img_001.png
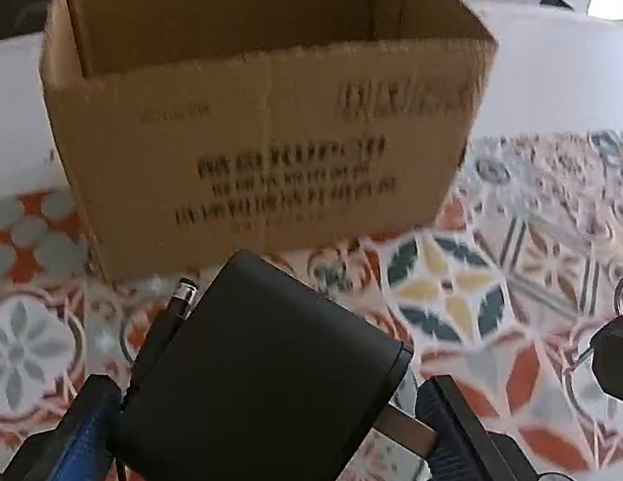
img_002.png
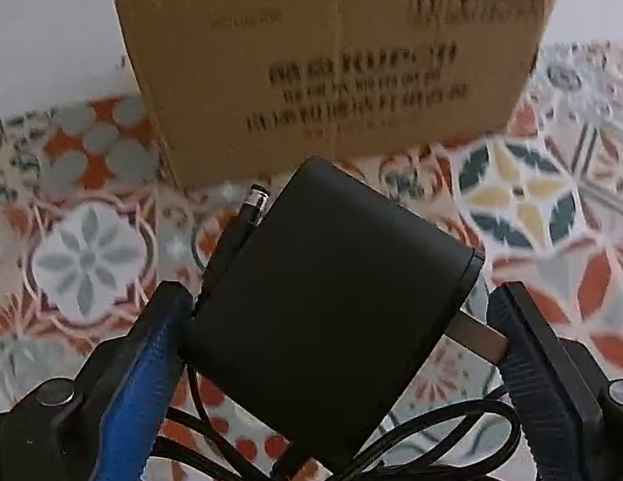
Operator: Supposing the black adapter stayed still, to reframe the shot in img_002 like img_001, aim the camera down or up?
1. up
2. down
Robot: 1
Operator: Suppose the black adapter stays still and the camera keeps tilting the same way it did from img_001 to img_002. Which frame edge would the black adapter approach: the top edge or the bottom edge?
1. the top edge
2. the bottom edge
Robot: 1
